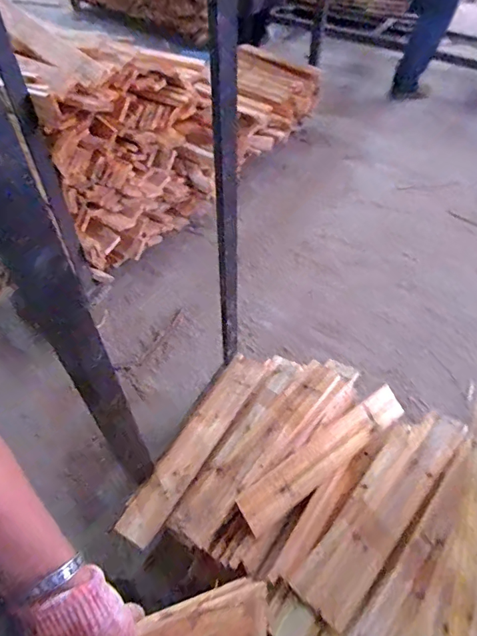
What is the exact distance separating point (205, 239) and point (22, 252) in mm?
889

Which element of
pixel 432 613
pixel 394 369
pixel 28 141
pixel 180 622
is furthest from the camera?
pixel 394 369

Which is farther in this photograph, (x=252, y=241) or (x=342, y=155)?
(x=342, y=155)

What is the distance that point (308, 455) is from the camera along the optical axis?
0.996 m

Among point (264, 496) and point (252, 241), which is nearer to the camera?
point (264, 496)

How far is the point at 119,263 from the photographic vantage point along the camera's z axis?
1.602 metres

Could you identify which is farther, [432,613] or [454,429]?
[454,429]

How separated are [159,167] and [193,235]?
27.92 inches

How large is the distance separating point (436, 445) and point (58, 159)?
1215 millimetres

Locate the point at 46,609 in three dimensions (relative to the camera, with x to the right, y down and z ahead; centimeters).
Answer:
(-16.7, 25.3, 37.7)

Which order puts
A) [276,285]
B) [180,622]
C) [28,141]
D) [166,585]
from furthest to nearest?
1. [276,285]
2. [28,141]
3. [166,585]
4. [180,622]

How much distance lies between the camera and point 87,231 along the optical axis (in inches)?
57.42

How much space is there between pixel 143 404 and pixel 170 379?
0.130 m

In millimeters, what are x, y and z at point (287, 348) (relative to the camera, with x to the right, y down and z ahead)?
(225, 140, 1992)

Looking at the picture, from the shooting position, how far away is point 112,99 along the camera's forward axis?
124.0cm

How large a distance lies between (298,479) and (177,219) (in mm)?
1201

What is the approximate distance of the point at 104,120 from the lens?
4.178 ft

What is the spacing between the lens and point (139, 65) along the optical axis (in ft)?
4.332

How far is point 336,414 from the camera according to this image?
3.505 ft

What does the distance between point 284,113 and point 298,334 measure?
1.109 meters

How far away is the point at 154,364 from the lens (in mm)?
1614

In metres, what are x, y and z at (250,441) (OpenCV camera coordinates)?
(0.029, 0.287, 1.009)

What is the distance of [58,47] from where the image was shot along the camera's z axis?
4.375ft
